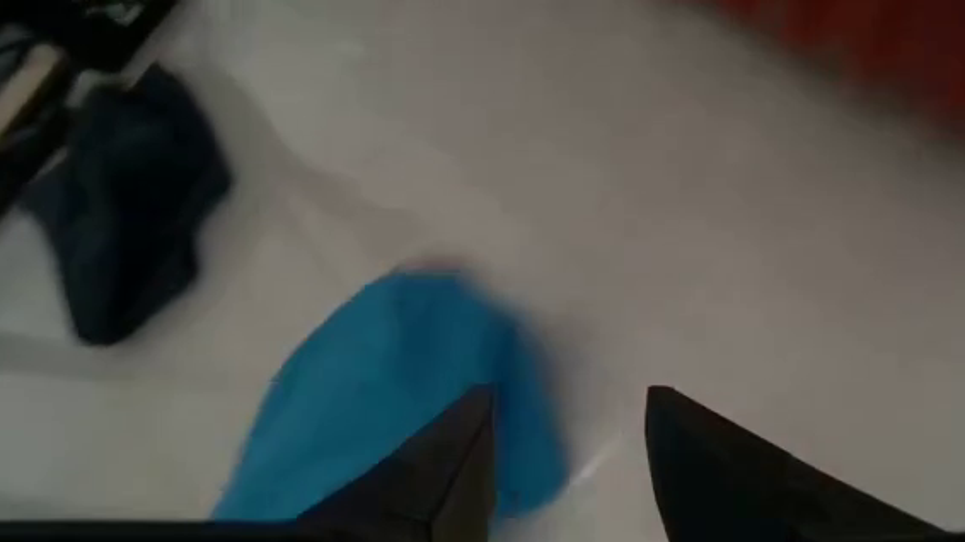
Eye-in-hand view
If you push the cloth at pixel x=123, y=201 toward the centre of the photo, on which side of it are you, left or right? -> left
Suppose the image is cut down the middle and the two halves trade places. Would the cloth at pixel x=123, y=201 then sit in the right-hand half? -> yes
